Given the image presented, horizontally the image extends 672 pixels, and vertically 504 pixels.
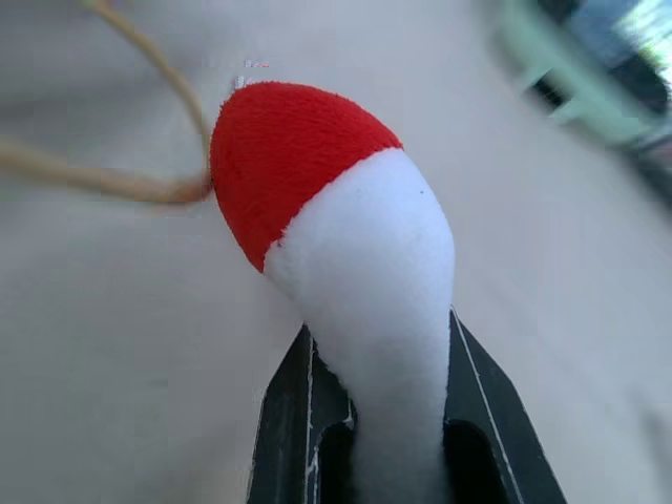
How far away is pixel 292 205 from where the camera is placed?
0.065m

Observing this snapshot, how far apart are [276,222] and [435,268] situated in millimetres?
26

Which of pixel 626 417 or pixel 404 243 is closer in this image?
pixel 404 243

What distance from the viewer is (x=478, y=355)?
66 millimetres

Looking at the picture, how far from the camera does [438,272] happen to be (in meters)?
0.063

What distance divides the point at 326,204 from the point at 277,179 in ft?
0.033

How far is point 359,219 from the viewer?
0.199ft

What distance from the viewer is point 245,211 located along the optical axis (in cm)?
7.0

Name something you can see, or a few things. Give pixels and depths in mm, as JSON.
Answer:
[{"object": "white chicken toy", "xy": [362, 273], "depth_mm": 60}]

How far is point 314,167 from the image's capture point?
6.5 centimetres

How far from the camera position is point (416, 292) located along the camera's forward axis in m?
0.061

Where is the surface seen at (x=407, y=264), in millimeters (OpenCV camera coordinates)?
(11, 1, 60)

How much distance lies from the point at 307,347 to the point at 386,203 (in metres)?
0.027

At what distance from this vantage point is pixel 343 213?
61 mm

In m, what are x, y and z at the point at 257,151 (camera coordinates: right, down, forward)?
(-0.012, -0.017, 0.070)
